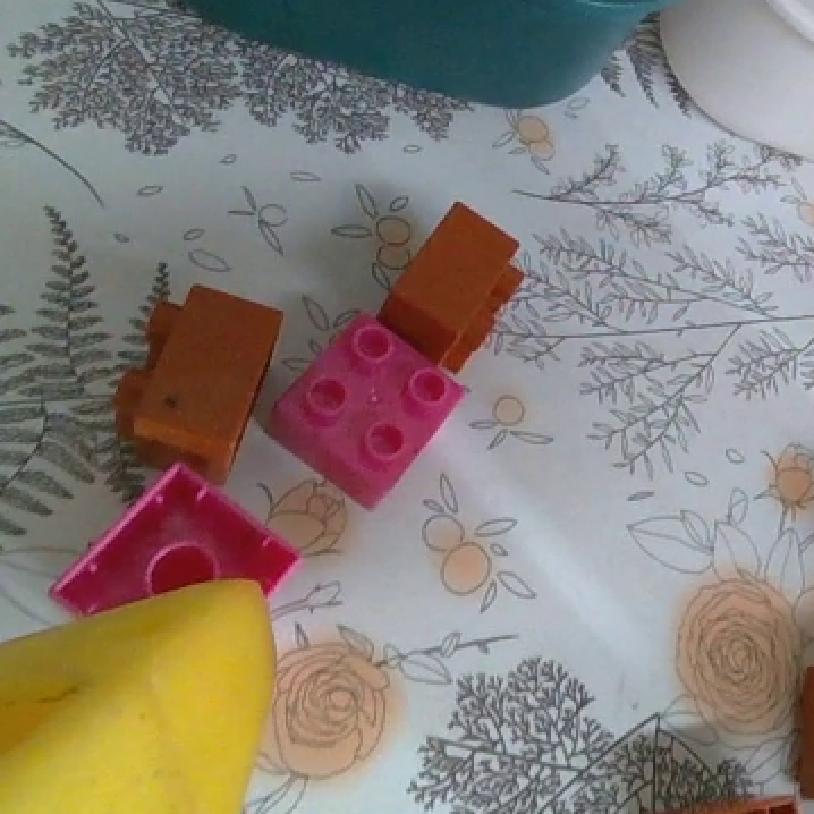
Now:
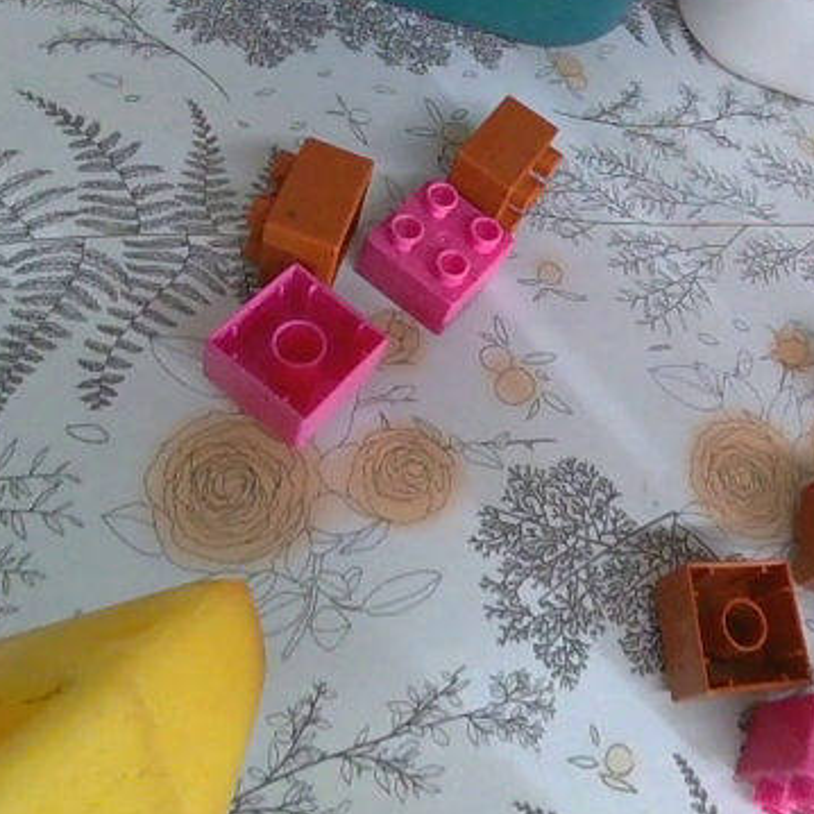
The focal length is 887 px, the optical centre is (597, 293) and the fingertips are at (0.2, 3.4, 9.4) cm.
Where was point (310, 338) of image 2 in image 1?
[197, 563]
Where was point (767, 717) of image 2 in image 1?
out of view
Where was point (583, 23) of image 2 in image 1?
[551, 87]
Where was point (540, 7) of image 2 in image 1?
[499, 71]
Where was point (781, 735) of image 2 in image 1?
out of view
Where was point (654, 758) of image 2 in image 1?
out of view
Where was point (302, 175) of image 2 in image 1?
[187, 342]
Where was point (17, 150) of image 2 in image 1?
out of view
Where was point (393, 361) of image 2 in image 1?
[313, 552]
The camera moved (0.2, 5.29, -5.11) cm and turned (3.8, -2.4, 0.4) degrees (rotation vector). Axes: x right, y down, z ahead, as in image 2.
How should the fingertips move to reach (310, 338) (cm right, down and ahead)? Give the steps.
Match in image 1: (197, 563)
Lens distortion: small
Corrected for the turn = (197, 563) rotated by (-3.8, 2.4, -0.4) degrees = (235, 626)
Shift in y = 626 − 338 = 288 px
Pixels from centre = 626 − 293 = 333 px
Depth = (focal length × move down − pixels from centre × move ahead) ÷ shift = (887 × 5.29 − 333 × (-5.11)) ÷ 288 = (4692.23 − (-1701.63)) ÷ 288 = 6393.86 ÷ 288 = 22.2 cm
Right of the camera = (x − centre x) × depth ÷ focal length = (310 − 597) × 22.2 ÷ 887 = -7.2 cm
Down from the camera = (y − centre y) × depth ÷ focal length = (338 − 293) × 22.2 ÷ 887 = 1.1 cm
From the fingertips = (right, down, depth) − fingertips = (-7.2, 1.1, 22.2) − (0.2, 3.4, 9.4) = (-7.4, -2.3, 12.8) cm
Would the fingertips close on that exact spot? no
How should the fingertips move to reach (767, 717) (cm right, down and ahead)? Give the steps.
Match in image 1: out of view, so can't triangulate
Depth ≈ 22.9 cm
Right of the camera = (x − centre x) × depth ÷ focal length = (767 − 597) × 22.9 ÷ 887 = 4.4 cm
Down from the camera = (y − centre y) × depth ÷ focal length = (717 − 293) × 22.9 ÷ 887 = 10.9 cm
From the fingertips = (right, down, depth) − fingertips = (4.4, 10.9, 22.9) − (0.2, 3.4, 9.4) = (4.2, 7.5, 13.5) cm
Would the fingertips close on that exact spot? no
